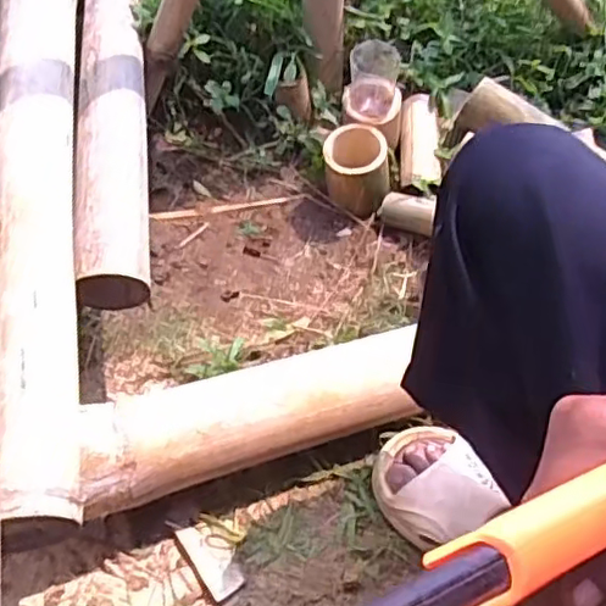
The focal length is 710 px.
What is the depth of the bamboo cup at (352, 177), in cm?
94.0
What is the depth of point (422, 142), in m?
0.971
